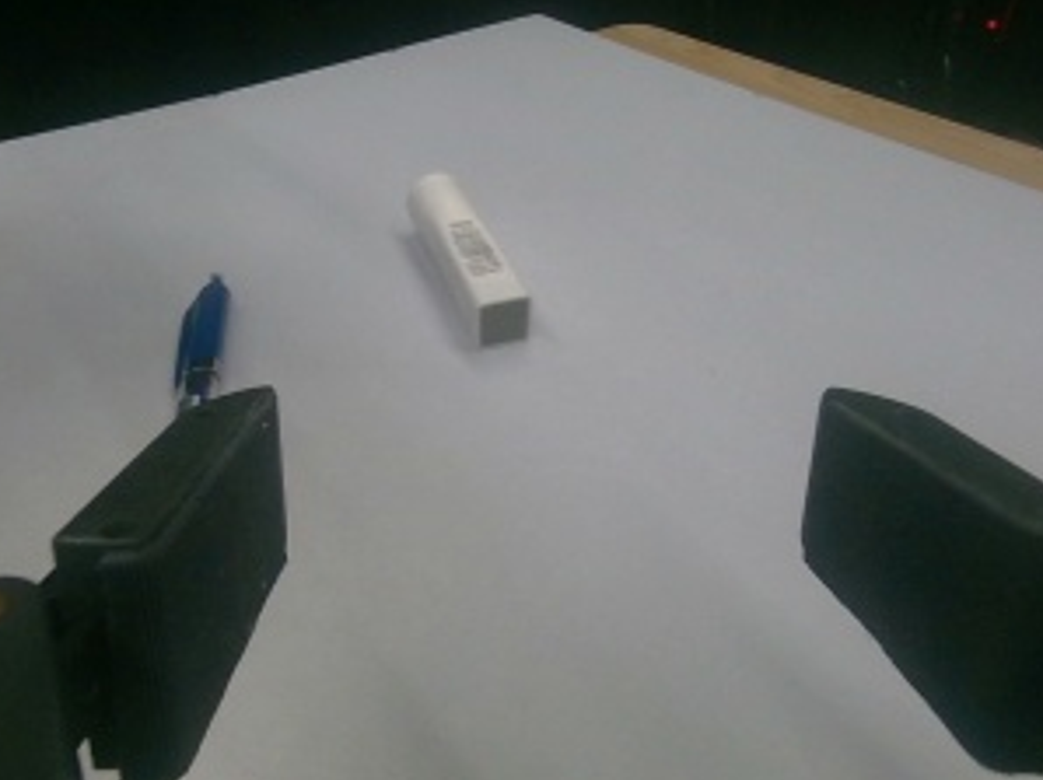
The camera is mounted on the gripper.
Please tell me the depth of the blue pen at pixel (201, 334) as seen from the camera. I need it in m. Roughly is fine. ~0.26 m.
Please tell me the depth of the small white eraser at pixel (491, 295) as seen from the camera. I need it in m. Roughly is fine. ~0.25 m.
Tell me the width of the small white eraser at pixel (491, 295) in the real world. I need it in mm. ~21 mm.
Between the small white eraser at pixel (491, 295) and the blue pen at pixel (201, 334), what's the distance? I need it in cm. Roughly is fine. ~10 cm.
